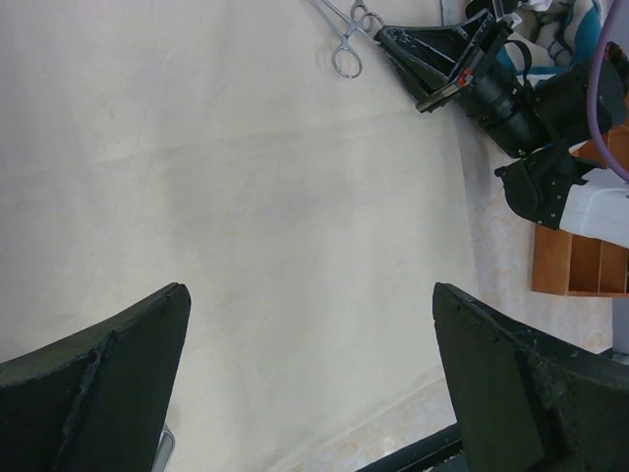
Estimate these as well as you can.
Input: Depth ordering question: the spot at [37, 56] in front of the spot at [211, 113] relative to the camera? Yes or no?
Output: yes
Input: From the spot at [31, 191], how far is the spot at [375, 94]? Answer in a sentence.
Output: The straight-line distance between the spot at [31, 191] and the spot at [375, 94] is 31.9 centimetres.
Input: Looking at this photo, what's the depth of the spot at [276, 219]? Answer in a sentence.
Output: The spot at [276, 219] appears at a camera distance of 37.8 centimetres.
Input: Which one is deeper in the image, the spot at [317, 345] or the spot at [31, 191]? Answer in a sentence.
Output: Depth comparison of the spot at [31, 191] and the spot at [317, 345]: the farther is the spot at [317, 345].
